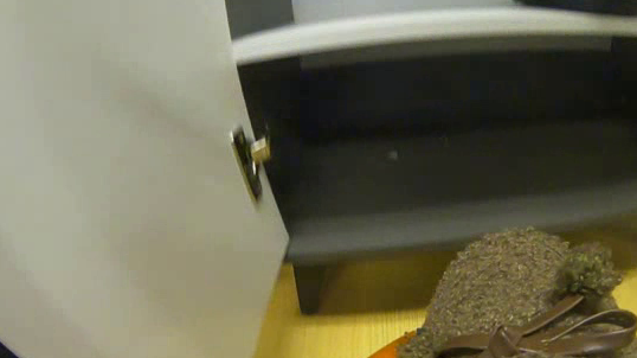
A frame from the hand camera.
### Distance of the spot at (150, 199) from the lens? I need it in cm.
19.5cm

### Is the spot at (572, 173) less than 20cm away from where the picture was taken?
Nope

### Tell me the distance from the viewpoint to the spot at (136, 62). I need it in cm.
18.0cm

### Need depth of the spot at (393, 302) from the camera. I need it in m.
0.419m

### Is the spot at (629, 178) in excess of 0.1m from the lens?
Yep

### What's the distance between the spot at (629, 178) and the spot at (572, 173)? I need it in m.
0.071m

